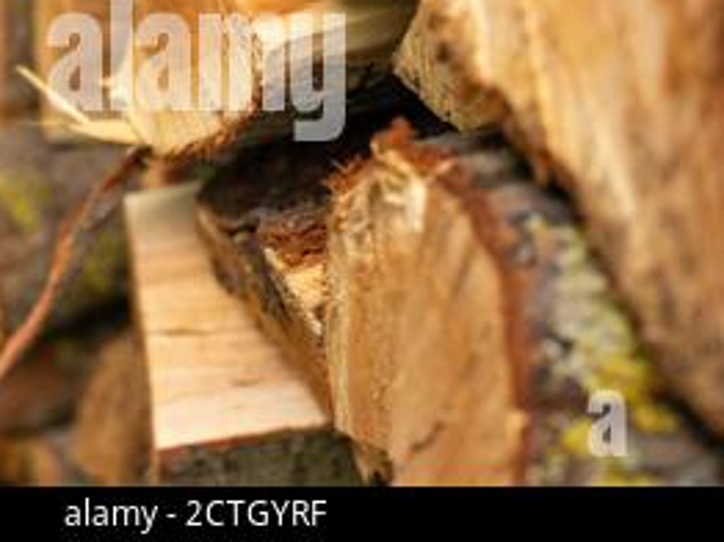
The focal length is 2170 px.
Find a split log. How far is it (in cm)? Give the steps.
Location: (484, 330)
Endpoints: (346, 175), (625, 482)
Size in the image = sqrt((625 - 346)^2 + (482 - 175)^2) = 415 px
Real size ≈ 9.4 cm
Depth = focal length * real size / size in the image = 2170 * 9.4 / 415 = 49.2 cm
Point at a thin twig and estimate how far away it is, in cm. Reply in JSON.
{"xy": [31, 322], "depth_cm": 66.3}
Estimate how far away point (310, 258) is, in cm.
58.6
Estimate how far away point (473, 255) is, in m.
0.49
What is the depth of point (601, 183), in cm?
47.3
